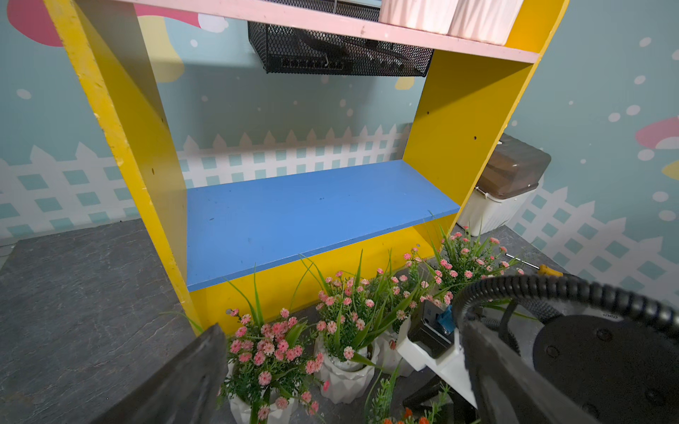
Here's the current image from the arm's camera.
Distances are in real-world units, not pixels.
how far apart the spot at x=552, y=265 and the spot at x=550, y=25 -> 53.4 cm
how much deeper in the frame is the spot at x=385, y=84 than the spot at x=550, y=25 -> 39.0 cm
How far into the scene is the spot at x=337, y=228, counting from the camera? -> 39.1 cm
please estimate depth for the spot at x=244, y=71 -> 52.1 cm
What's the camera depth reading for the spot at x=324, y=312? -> 28.8 cm
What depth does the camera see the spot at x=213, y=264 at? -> 30.6 cm
